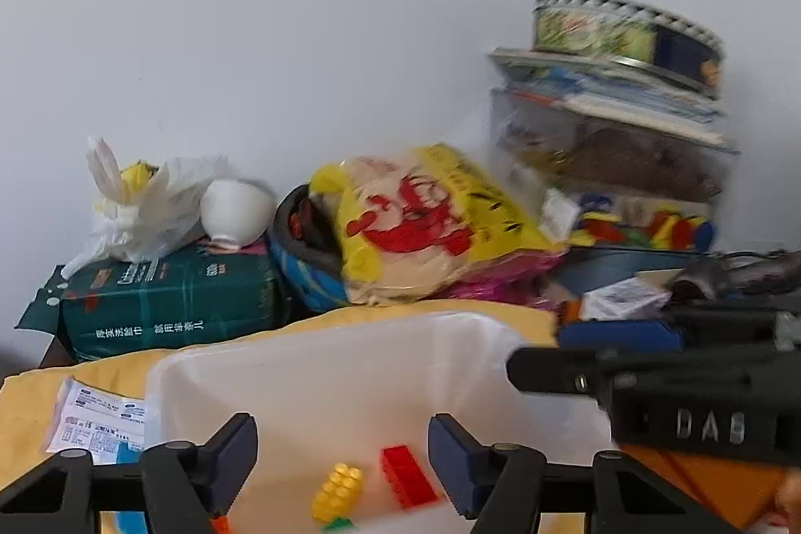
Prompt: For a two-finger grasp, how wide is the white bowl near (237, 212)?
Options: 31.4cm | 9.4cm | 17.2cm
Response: 9.4cm

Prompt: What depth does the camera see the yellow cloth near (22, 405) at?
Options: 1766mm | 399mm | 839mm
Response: 399mm

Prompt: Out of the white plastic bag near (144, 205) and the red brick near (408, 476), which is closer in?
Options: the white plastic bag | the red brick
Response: the red brick

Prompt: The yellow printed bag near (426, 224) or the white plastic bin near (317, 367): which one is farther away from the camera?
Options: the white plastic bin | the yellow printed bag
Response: the yellow printed bag

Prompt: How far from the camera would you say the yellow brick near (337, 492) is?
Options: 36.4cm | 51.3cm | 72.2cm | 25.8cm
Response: 36.4cm

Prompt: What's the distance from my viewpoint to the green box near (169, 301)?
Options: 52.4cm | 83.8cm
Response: 52.4cm

